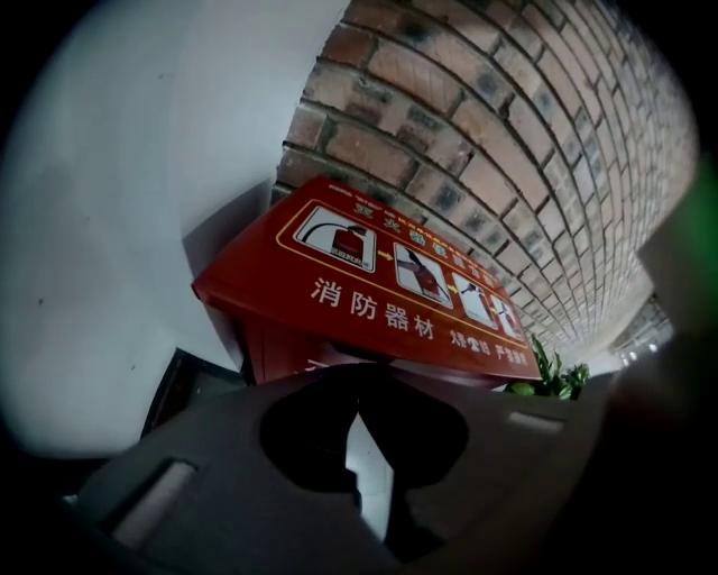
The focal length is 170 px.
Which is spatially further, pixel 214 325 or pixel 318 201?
pixel 214 325

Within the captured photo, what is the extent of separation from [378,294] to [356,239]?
0.174 feet

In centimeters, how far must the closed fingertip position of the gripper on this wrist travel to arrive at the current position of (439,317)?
6.1

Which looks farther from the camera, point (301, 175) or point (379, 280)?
point (301, 175)

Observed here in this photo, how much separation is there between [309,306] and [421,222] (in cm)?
24.6

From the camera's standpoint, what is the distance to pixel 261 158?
0.16 m

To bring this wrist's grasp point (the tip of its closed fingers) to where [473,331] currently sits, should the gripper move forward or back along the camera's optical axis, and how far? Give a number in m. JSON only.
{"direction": "forward", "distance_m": 0.020}

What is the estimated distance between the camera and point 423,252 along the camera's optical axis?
0.18m

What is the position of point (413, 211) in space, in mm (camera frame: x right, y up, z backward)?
(86, 114, -248)

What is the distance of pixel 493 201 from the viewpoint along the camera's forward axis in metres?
0.22

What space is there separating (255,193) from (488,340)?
31.1 cm

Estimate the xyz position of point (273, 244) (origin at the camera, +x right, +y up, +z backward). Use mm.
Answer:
(-52, 24, -95)

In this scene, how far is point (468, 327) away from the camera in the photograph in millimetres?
130

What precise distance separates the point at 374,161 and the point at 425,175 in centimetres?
7.6

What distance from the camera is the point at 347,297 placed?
9.5 centimetres

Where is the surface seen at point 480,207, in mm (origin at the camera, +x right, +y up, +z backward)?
(202, 127, -230)

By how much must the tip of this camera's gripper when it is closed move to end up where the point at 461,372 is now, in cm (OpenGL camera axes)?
(7.3, -1.7, -0.2)

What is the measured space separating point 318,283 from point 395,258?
0.08 m

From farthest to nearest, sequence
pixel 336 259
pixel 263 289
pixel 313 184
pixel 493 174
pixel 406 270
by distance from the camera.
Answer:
pixel 493 174, pixel 313 184, pixel 406 270, pixel 336 259, pixel 263 289

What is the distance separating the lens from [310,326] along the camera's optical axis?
8.4cm

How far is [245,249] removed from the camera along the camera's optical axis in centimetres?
8.5

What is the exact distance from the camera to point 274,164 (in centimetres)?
18.9

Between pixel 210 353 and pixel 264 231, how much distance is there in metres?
0.33

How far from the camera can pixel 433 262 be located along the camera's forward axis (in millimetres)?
173

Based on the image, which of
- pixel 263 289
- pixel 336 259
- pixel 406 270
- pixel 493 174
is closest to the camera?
pixel 263 289

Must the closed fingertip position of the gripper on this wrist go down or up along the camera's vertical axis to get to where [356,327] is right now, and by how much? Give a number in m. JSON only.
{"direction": "up", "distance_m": 0.031}

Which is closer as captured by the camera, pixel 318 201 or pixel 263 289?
pixel 263 289
